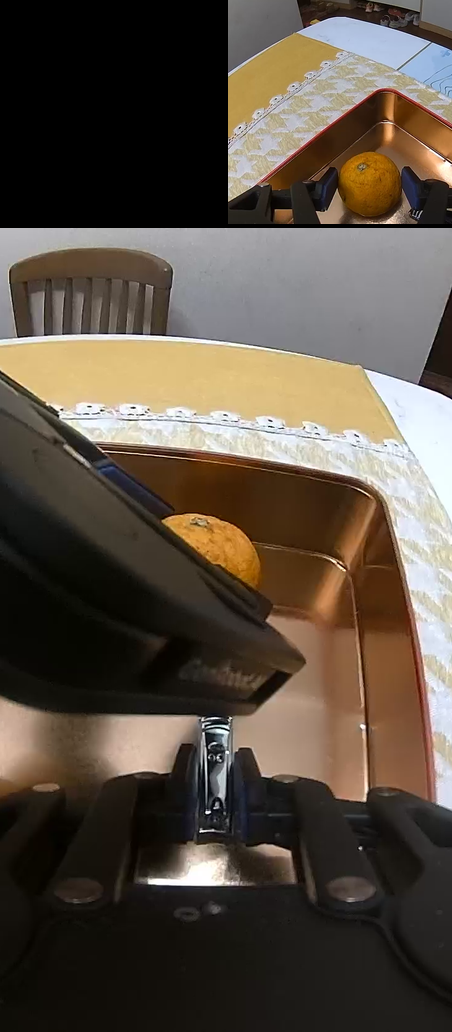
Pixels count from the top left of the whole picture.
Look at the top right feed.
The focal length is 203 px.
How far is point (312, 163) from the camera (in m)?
0.18
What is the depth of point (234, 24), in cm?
78.1
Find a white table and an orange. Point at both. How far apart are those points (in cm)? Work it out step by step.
White table: pixel (371, 37), depth ≈ 38.5 cm
Orange: pixel (370, 184), depth ≈ 13.9 cm
Gap in the image plane ≈ 21.7 cm
Depth gap = 38.5 − 13.9 = 24.6 cm
Distance = √(gap in the image plane² + depth gap²) = √(21.7² + 24.6²) = 32.8 cm
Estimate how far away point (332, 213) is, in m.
0.18
